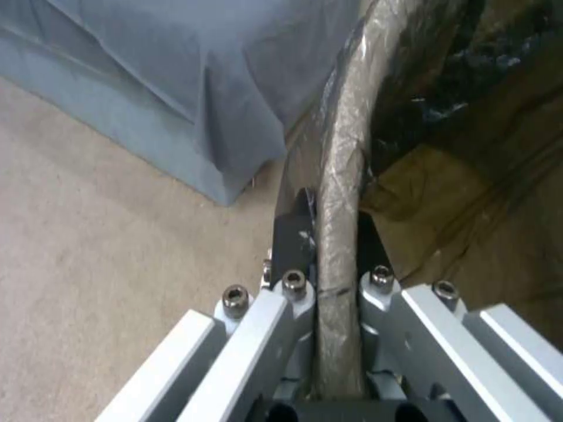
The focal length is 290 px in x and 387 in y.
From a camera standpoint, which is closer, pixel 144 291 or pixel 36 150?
pixel 144 291

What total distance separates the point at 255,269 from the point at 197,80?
10.35 inches

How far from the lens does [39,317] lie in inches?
19.08

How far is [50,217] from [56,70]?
29.5cm

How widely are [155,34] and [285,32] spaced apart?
0.211m

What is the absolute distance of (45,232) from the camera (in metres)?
0.588

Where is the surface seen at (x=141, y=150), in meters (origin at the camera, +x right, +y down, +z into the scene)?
(-0.334, -0.118, 0.684)

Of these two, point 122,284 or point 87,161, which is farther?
point 87,161

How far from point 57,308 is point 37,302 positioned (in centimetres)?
4.3

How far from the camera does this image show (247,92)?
0.436 metres

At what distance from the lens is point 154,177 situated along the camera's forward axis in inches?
26.58

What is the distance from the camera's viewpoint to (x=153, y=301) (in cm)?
50.1

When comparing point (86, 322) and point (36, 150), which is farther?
point (36, 150)

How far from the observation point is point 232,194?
60.8cm

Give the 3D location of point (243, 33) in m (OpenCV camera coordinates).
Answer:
(-0.056, -0.204, 0.427)

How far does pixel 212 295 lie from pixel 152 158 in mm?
321

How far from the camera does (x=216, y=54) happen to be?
407 millimetres

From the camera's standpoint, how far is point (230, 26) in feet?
1.387

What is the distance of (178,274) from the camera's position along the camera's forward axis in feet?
1.742

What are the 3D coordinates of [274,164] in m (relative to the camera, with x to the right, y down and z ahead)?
(-0.016, -0.093, 0.695)

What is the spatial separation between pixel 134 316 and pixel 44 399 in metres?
0.137

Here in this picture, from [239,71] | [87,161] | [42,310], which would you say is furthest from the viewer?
[87,161]

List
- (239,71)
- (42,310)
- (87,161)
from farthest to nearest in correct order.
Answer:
(87,161), (42,310), (239,71)
